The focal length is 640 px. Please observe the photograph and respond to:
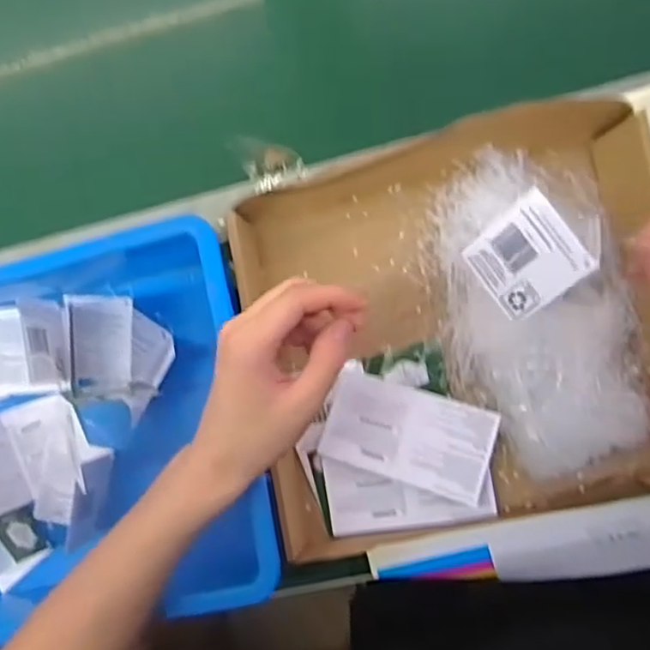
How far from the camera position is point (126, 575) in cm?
39.7

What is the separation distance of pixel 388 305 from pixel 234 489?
208 millimetres

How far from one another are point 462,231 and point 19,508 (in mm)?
429

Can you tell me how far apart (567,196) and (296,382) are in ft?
0.87

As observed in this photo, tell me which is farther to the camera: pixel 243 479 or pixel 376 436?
pixel 376 436

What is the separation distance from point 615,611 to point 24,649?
0.51m

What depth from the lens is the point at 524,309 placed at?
0.42 metres

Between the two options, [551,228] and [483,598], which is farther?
[483,598]

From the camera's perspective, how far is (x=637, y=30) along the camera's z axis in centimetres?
57.9

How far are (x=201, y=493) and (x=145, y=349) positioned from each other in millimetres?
202

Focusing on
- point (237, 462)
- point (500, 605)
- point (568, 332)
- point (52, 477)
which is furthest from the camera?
point (500, 605)

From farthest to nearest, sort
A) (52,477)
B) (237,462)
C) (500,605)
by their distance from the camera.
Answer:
(500,605) > (52,477) > (237,462)

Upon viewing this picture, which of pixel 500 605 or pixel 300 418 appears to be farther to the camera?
pixel 500 605

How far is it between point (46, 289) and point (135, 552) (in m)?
0.27

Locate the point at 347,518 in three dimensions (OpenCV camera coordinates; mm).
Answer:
(18, 151, 502)

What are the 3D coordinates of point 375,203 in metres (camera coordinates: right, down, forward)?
(0.041, -0.099, 0.524)

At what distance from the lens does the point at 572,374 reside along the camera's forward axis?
45.3 centimetres

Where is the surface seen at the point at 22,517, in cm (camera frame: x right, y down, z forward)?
(-25.3, 16.1, 54.0)

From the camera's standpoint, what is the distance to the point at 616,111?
45.1cm

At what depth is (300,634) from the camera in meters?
1.35

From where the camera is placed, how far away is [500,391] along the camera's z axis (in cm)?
48.1

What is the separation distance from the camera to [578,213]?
0.48m

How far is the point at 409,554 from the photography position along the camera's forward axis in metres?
0.51
